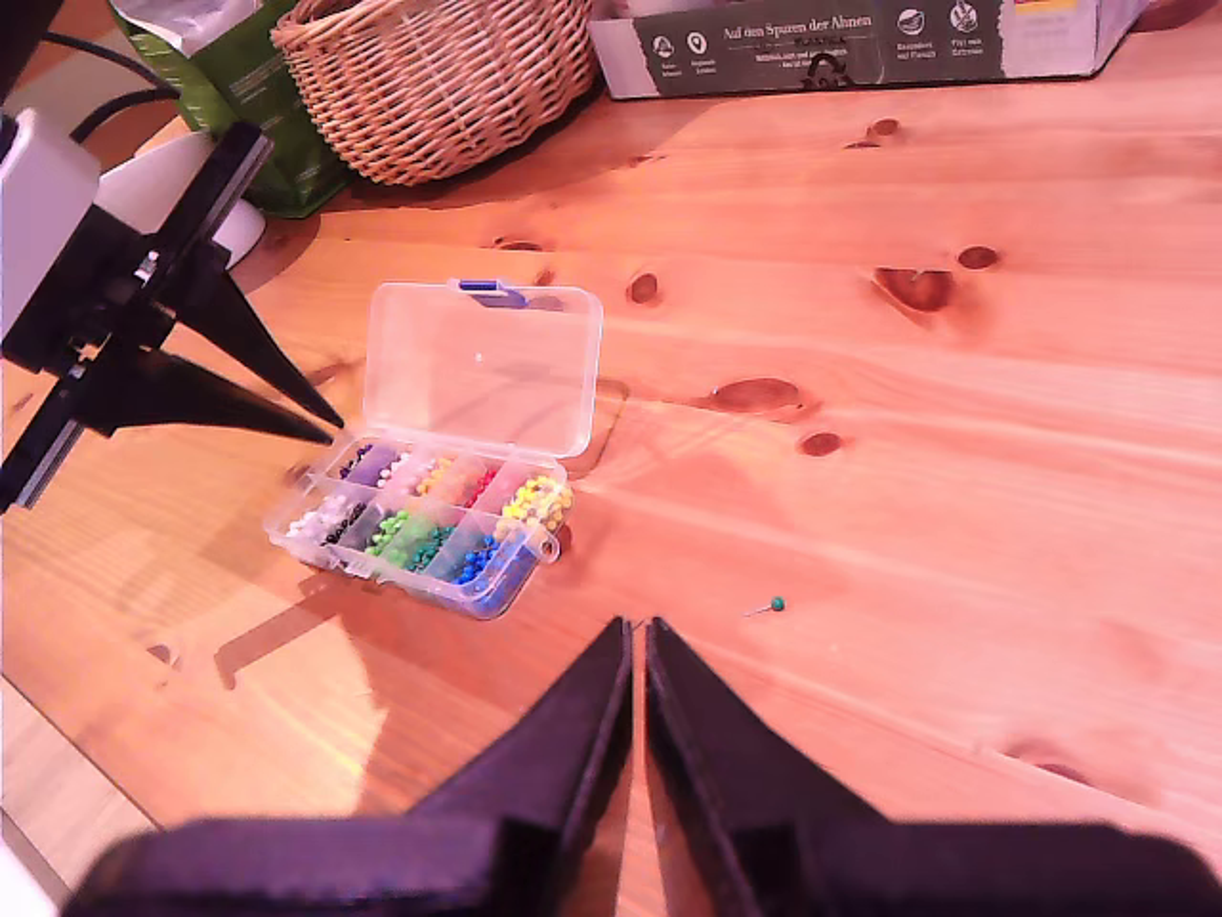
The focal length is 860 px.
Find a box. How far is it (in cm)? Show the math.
Location: (422, 505)
Edges: (397, 585), (494, 282)
Apparent span = sqrt((494 - 397)^2 + (585 - 282)^2) = 318 px
True span ≈ 12.8 cm
Depth = focal length * true span / apparent span = 860 * 12.8 / 318 = 34.6 cm
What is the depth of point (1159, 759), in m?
0.20
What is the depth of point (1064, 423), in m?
0.27
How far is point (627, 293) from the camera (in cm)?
41.7
